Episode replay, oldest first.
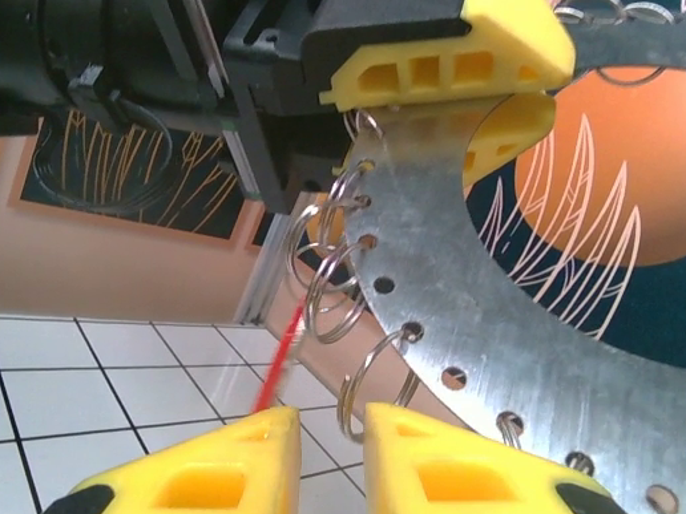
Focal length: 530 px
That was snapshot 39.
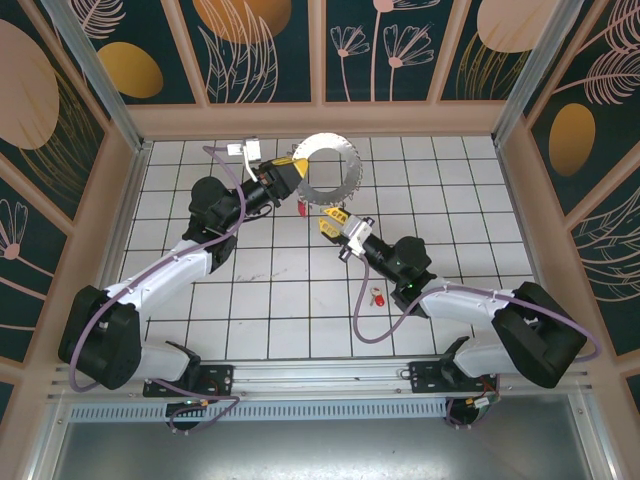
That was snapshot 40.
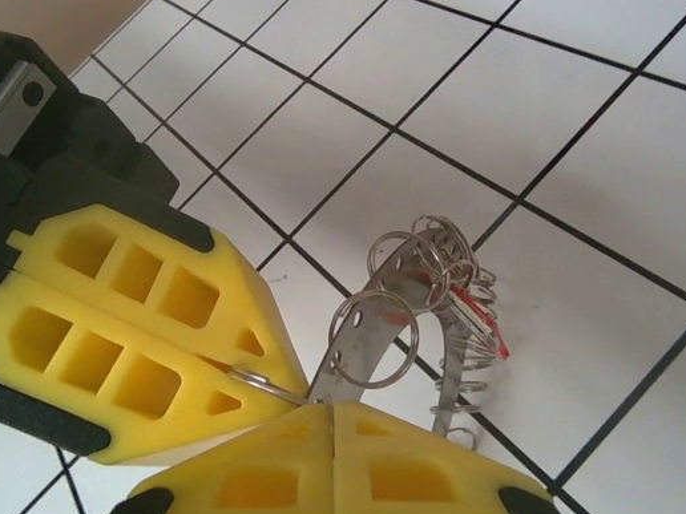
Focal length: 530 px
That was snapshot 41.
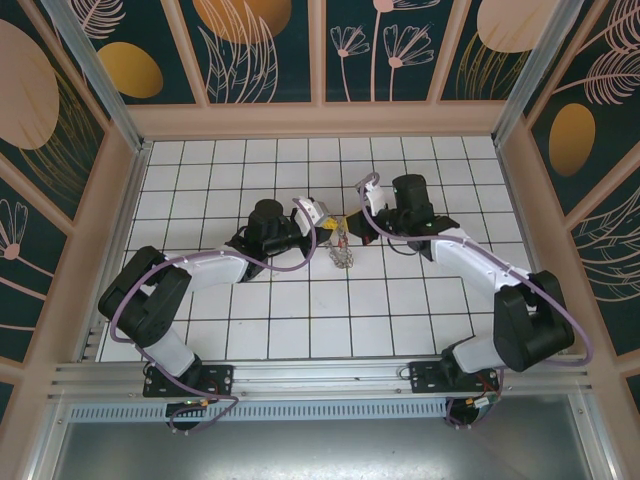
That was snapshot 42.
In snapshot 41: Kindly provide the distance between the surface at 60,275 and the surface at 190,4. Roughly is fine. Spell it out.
fifty-one centimetres
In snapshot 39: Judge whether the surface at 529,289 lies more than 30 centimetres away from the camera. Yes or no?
yes
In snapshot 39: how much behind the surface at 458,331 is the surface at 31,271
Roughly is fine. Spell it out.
fifty-five centimetres
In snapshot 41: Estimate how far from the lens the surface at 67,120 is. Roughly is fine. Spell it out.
fourteen centimetres
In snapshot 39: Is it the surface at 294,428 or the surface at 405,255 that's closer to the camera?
the surface at 294,428
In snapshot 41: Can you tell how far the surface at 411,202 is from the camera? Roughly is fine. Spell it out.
thirty-one centimetres
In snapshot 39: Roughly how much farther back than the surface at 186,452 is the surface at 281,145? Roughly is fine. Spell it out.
eight centimetres
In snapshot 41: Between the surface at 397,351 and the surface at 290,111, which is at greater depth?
the surface at 290,111
